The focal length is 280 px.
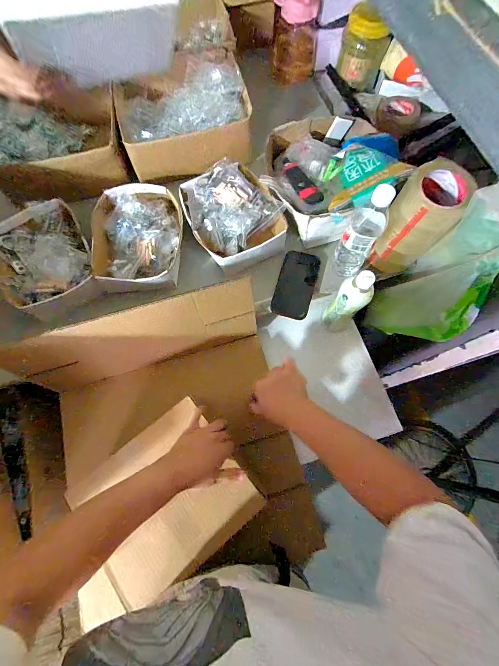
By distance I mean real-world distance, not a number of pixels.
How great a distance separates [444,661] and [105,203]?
830 mm

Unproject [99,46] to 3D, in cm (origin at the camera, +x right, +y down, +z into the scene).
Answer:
(-24.4, -46.6, 45.8)

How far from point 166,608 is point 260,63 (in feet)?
4.102

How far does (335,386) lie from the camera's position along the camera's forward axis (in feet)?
2.153

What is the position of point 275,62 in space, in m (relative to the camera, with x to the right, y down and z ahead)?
(0.078, -0.820, 0.855)

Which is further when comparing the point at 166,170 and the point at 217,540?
the point at 166,170

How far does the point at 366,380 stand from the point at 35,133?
3.309 ft

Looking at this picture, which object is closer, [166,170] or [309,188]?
[309,188]

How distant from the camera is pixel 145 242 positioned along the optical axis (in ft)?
2.021

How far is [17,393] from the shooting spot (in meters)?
0.581

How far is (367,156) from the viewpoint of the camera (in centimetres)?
51.9

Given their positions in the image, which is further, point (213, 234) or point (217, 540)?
point (213, 234)

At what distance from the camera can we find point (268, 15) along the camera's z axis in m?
0.791

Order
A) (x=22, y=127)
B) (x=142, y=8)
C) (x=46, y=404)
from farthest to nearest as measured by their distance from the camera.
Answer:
(x=22, y=127), (x=46, y=404), (x=142, y=8)

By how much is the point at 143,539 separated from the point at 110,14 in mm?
831

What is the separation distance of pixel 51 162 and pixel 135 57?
0.288 metres

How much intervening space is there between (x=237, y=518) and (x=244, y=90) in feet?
3.038

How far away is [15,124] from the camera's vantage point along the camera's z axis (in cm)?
66.8

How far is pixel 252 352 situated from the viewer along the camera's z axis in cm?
69.1

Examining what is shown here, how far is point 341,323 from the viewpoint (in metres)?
0.678

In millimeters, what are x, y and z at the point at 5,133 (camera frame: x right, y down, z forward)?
(-568, -465, 657)

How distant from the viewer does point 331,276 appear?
664mm

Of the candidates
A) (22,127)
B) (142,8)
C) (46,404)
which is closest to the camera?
(142,8)
